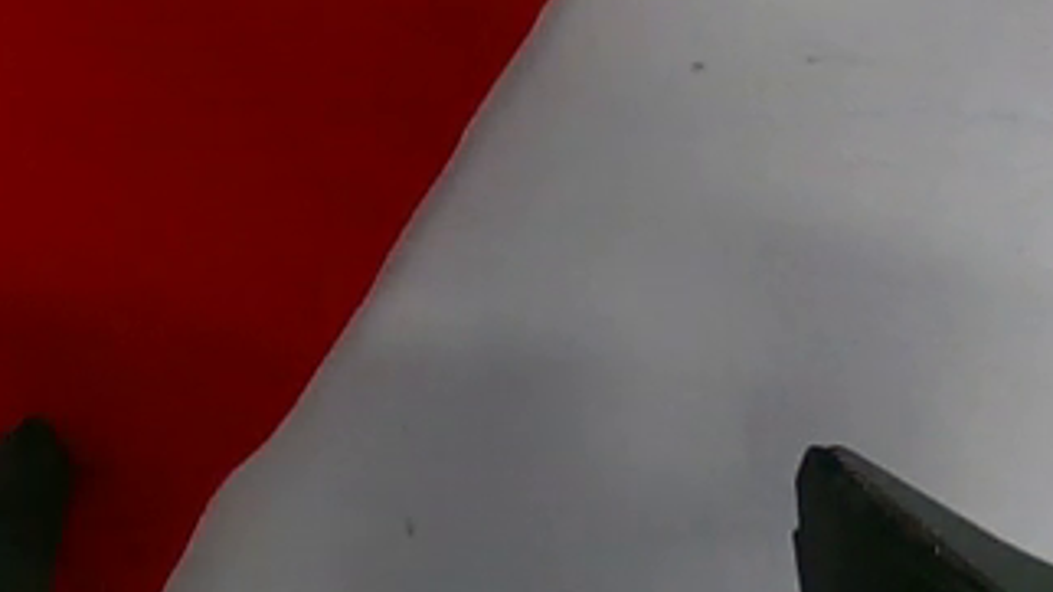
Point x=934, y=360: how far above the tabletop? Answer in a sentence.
Its height is 0.0 centimetres.
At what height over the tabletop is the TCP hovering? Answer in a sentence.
The tips are 2.3 centimetres up.
